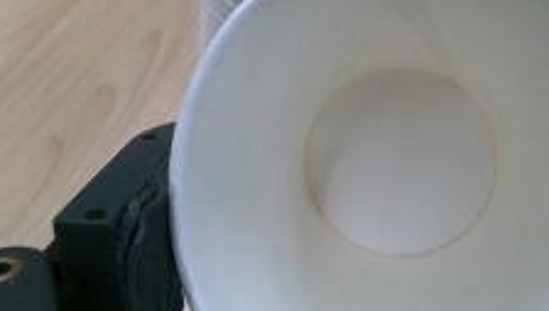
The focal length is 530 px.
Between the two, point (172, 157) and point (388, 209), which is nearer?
point (172, 157)

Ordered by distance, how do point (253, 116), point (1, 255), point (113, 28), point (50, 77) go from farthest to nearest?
1. point (113, 28)
2. point (50, 77)
3. point (253, 116)
4. point (1, 255)

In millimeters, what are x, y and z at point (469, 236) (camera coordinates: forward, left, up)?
(115, -44, -18)

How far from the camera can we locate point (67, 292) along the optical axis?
0.239 ft

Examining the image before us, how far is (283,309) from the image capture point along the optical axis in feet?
0.306

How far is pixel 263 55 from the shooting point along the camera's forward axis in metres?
0.091

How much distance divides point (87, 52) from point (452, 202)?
10.08 inches

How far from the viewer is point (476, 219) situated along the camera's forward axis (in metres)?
0.118

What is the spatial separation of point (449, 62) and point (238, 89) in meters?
0.045

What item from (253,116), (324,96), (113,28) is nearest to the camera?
(253,116)

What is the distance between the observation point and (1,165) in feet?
0.897

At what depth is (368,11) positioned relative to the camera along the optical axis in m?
0.093

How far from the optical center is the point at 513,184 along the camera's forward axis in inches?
4.21

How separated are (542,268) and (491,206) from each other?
2.5 centimetres

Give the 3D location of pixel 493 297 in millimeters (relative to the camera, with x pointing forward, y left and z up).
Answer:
(94, -40, -26)

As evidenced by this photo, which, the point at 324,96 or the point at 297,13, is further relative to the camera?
the point at 324,96

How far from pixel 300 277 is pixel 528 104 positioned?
0.177ft

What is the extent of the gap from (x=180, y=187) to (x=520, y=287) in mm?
62

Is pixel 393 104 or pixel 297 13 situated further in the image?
pixel 393 104

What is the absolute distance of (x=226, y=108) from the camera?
0.294ft

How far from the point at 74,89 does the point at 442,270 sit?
24.9 cm

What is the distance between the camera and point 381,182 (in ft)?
0.415

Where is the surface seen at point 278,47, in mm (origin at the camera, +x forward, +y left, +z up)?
(92, -1, 19)
